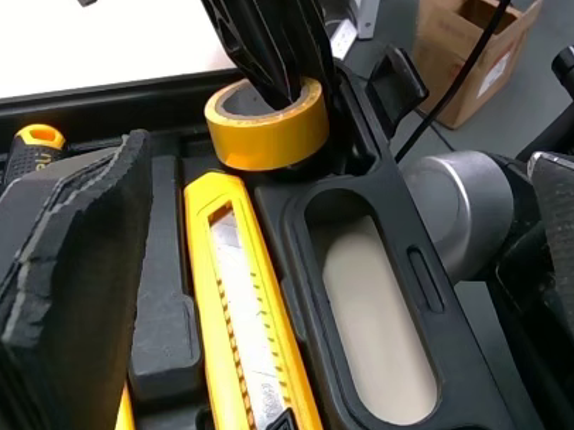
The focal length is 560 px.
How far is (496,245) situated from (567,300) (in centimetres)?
28.4

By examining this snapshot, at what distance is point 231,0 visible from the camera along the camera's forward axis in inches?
8.62

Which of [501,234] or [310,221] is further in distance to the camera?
[501,234]

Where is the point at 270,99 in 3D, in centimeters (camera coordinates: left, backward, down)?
(0.7, -23.6, -5.0)

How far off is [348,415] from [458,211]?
212 millimetres

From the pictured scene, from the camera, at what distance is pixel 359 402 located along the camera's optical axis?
175mm

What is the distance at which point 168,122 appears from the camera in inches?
10.05

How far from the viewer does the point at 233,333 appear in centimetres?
18.9

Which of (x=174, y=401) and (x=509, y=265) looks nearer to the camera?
(x=174, y=401)

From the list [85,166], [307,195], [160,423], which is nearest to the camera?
[85,166]

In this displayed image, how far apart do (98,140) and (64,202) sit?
0.624 feet

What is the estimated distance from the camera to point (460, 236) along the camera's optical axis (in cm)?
35.4

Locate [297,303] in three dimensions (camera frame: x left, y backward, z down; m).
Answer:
(-0.004, -0.200, 0.032)

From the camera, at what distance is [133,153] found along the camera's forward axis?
89 millimetres

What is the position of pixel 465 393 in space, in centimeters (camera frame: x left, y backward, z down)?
(-5.7, -17.6, 5.7)

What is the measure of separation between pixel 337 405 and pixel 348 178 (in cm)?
9.5

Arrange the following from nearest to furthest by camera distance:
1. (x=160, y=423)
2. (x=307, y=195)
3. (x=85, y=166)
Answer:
(x=85, y=166)
(x=160, y=423)
(x=307, y=195)

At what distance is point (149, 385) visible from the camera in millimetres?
177

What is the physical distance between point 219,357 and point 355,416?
0.05 metres

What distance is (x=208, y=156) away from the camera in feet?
0.81

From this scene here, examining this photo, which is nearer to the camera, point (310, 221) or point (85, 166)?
point (85, 166)

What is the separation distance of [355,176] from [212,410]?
11.3 centimetres

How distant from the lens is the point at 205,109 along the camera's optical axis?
0.23 metres
